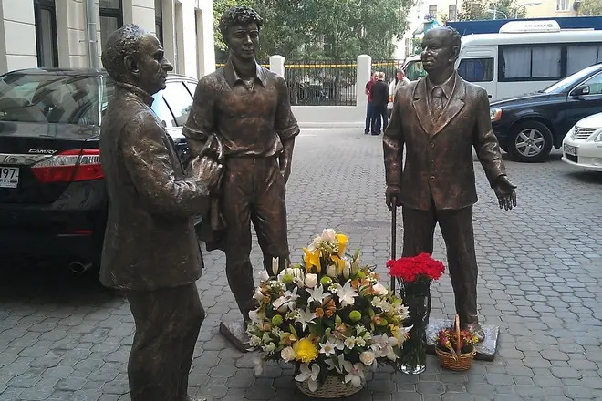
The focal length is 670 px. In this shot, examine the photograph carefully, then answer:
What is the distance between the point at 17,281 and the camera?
563cm

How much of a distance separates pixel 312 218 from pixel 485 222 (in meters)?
2.07

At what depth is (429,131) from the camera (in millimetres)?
3875

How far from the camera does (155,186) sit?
2.56 m

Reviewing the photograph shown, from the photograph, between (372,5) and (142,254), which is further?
(372,5)

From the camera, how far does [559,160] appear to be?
12992mm

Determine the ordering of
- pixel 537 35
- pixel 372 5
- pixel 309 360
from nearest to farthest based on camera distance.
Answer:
pixel 309 360, pixel 537 35, pixel 372 5

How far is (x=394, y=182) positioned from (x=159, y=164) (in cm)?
190

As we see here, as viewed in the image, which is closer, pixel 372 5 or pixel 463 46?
pixel 463 46

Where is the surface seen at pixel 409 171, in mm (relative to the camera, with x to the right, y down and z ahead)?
(657, -175, 4062)

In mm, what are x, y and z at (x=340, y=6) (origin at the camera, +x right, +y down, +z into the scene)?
(1802, -8803, 30375)

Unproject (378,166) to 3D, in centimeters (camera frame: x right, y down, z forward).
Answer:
(147, -65, 1274)

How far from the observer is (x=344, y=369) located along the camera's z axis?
11.3 feet

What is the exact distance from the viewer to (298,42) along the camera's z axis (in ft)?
102

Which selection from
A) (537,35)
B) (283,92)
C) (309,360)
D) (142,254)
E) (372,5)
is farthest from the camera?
(372,5)

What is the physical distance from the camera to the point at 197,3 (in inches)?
759

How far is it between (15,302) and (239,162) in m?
2.43

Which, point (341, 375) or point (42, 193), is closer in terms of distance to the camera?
point (341, 375)

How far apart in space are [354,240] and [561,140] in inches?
284

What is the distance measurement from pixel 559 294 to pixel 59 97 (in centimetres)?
440

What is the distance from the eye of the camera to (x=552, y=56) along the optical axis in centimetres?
1686

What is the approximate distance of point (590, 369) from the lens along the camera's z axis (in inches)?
156

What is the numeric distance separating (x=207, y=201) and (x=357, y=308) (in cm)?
119
